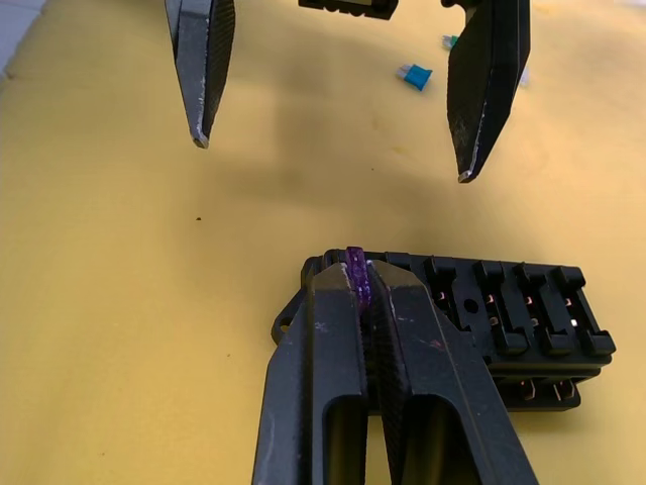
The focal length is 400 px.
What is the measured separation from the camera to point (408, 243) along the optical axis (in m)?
0.159

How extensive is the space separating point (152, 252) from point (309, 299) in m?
0.075

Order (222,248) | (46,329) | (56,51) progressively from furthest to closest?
(56,51)
(222,248)
(46,329)

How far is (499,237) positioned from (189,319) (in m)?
0.132

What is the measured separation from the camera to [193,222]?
0.138 meters

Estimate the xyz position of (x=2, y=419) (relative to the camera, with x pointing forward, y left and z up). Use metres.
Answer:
(0.096, 0.080, -0.044)

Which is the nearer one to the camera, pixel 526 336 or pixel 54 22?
pixel 526 336

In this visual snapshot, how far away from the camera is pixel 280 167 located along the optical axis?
6.43 inches

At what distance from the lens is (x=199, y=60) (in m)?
0.103

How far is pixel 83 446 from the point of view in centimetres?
9.7

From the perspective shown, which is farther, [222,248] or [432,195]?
[432,195]

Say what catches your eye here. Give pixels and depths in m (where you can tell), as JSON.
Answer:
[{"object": "teal fuse", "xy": [414, 76], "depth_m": 0.223}, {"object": "purple fuse", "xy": [353, 271]}]

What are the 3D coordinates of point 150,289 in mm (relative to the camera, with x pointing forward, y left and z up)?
(122, 54, -16)

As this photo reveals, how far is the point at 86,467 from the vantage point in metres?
0.095

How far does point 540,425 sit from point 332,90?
6.68 inches

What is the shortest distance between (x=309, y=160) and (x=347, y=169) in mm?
17

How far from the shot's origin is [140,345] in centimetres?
11.3

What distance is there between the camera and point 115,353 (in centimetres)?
11.0
